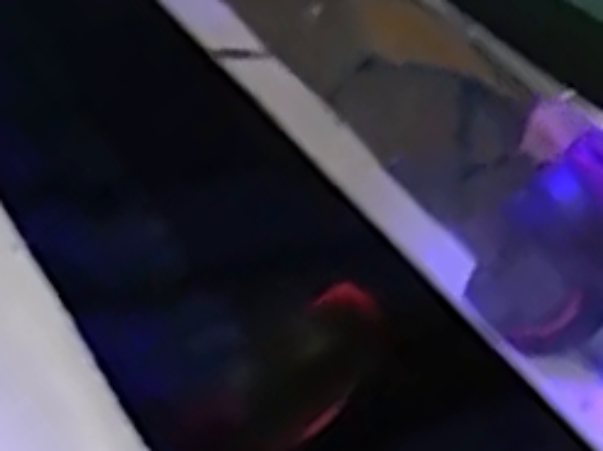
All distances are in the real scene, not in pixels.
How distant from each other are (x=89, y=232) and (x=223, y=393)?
321 mm

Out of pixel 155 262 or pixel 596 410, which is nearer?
pixel 596 410

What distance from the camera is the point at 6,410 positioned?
29.44 inches

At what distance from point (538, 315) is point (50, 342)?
26.9 centimetres

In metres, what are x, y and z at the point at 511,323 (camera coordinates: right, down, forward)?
(0.118, 0.055, 0.818)

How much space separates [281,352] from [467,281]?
109 mm

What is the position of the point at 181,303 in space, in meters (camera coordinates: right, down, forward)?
(-0.085, 0.055, 1.060)

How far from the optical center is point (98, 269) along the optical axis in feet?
3.54

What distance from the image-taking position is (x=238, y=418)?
0.80 meters

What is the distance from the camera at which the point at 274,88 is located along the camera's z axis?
125.2 cm

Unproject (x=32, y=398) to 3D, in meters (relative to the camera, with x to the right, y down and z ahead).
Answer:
(-0.135, 0.087, 0.756)

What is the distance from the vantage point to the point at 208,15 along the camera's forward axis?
1.42m

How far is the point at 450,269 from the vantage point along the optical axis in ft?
2.67

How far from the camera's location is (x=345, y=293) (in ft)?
2.69

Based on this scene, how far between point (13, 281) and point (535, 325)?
0.30m

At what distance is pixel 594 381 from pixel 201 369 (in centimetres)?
23.4

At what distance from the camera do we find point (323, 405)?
81.3cm

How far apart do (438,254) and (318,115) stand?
1.499 feet

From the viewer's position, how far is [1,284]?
0.86 m
